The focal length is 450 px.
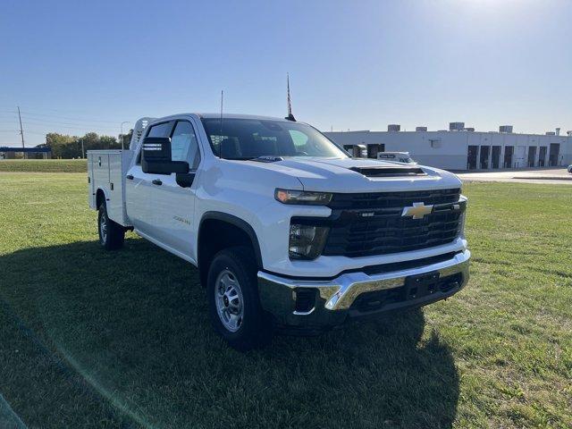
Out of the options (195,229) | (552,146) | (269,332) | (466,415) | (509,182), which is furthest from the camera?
(552,146)

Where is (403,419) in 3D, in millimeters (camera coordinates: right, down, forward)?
(726, 1267, 2809)

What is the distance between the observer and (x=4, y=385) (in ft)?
10.3

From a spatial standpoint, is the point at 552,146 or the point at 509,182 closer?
the point at 509,182

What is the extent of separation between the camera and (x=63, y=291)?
512 cm

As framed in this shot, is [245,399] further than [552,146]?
No

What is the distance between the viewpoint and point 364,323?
428 centimetres

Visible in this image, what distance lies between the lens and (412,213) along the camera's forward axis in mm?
3344

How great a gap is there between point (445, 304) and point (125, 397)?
3324 mm

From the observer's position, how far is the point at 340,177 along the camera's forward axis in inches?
124

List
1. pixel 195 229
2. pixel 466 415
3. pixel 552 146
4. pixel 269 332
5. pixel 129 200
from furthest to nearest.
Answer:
1. pixel 552 146
2. pixel 129 200
3. pixel 195 229
4. pixel 269 332
5. pixel 466 415

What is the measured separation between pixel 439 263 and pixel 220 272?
69.5 inches

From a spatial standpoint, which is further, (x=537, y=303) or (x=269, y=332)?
(x=537, y=303)

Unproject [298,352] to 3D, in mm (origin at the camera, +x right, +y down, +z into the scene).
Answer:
(98, 1126, 3707)

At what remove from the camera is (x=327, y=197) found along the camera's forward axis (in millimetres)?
3072

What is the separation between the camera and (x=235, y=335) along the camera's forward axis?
3.57 meters

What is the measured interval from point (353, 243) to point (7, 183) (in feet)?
79.9

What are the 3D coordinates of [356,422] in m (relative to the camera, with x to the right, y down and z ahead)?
(0.43, 1.27, 2.78)

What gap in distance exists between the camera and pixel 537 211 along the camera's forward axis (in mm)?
12320

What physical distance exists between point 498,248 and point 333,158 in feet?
14.6

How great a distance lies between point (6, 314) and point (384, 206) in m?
3.75

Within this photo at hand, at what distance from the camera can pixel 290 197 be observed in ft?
10.1

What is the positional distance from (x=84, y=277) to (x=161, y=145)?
2.67 metres
